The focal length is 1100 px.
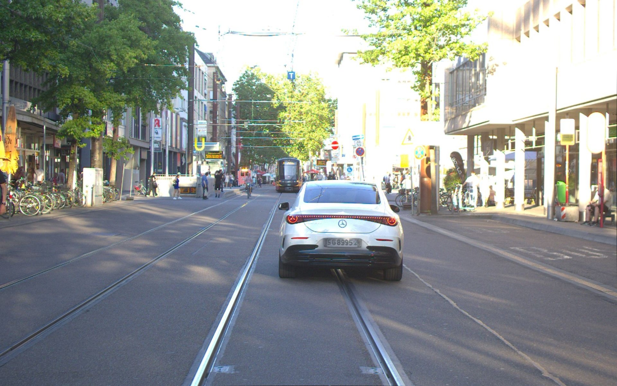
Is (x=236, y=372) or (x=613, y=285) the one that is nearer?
(x=236, y=372)

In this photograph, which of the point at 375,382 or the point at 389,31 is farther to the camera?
the point at 389,31

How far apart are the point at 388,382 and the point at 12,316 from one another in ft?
16.8

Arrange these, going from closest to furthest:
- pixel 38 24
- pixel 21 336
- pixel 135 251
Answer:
pixel 21 336
pixel 135 251
pixel 38 24

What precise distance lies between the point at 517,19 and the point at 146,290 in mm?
36132

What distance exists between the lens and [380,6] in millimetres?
45486

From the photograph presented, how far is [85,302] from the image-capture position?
13.1 m

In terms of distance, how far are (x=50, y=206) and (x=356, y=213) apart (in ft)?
74.3

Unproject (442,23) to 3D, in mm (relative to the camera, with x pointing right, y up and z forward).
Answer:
(5502, 6655, 44605)

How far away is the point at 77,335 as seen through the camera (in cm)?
1032

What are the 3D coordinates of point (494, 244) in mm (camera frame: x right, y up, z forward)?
(4562, -1345, 26727)

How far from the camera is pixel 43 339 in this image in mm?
10050

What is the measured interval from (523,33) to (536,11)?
2.35 meters

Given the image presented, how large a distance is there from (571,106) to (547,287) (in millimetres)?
23923

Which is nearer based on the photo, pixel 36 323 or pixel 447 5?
pixel 36 323

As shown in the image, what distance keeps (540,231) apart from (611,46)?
21.0 feet

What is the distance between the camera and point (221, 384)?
26.5 feet

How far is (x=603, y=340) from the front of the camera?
1105cm

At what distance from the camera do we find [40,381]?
8.11 metres

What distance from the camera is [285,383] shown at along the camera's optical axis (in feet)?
26.6

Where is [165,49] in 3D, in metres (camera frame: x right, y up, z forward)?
(-7.00, 6.89, 54.75)

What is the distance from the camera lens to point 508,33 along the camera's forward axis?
47794 mm

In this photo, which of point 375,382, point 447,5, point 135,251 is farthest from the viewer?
point 447,5
